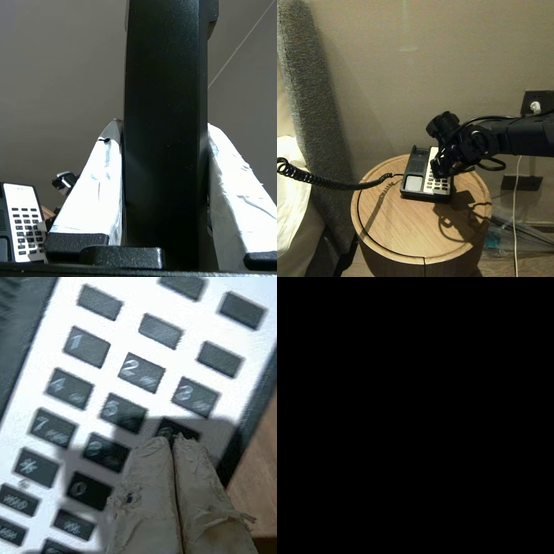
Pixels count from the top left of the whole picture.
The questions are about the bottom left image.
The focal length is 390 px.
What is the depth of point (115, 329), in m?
0.13
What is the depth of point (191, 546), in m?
0.08
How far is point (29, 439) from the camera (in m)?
0.14
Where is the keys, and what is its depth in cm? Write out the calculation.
Pixel: (111, 409)
Opposite edges: (104, 404), (142, 422)
Apparent size = √((142 - 104)² + (422 - 404)²) = 42 px
Actual size ≈ 1.4 cm
Distance from the camera = focal length · actual size / apparent size = 390 · 1.4 / 42 = 13.0 cm
